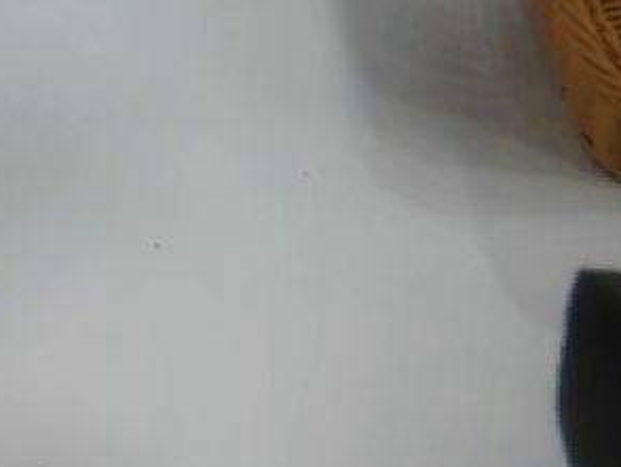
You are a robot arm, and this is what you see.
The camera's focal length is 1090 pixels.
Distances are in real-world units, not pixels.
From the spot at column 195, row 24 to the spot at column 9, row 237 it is one hundred thirty-seven millimetres.
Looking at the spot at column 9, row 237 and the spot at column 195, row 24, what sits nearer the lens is the spot at column 9, row 237.
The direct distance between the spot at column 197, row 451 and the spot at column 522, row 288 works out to one hundred thirty-nine millimetres.
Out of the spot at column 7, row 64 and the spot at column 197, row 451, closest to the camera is the spot at column 197, row 451.
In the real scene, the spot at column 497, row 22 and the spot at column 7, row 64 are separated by two hundred twenty-five millimetres, point to point.
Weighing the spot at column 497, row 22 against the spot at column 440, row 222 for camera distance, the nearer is the spot at column 440, row 222.
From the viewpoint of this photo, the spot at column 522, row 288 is four hundred twenty-four millimetres away.
